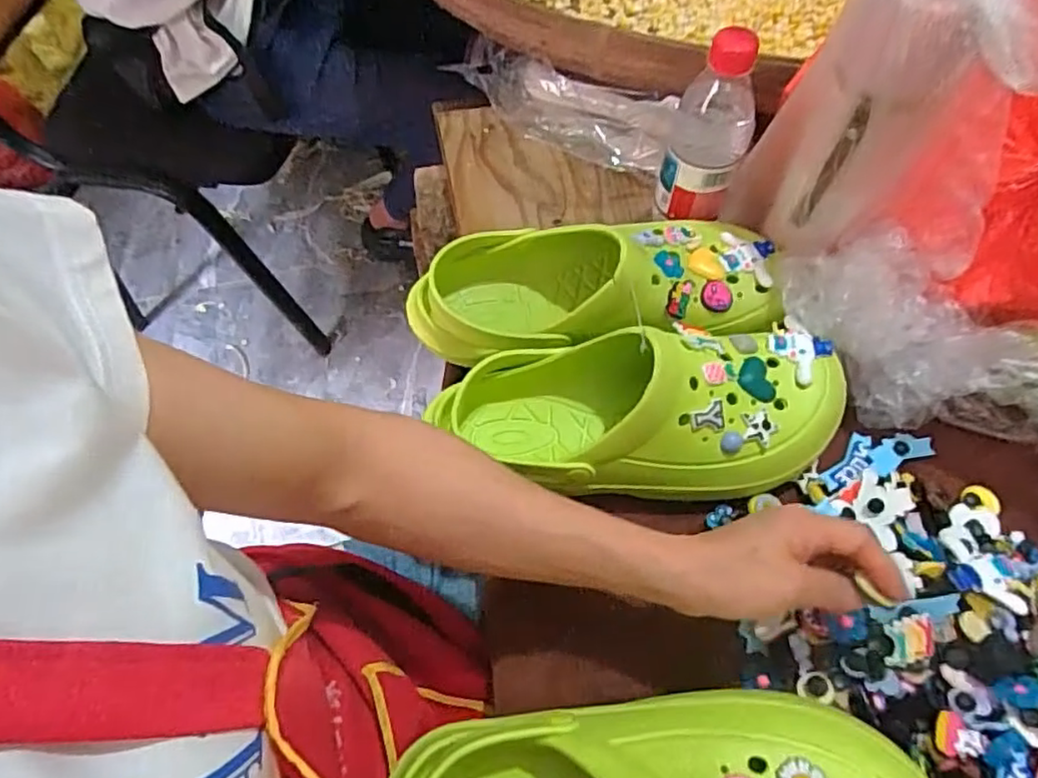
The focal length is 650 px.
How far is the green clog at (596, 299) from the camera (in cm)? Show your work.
Opposite edges: (405, 308), (768, 263)
True span ≈ 28.1 cm
Span in the image = √((768 - 405)² + (308 - 263)²) = 366 px
Distance from the camera = focal length · true span / span in the image = 650 · 28.1 / 366 = 49.9 cm
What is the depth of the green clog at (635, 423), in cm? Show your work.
Opposite edges: (424, 413), (843, 421)
True span ≈ 28.5 cm
Span in the image = √((843 - 424)² + (421 - 413)²) = 419 px
Distance from the camera = focal length · true span / span in the image = 650 · 28.5 / 419 = 44.2 cm
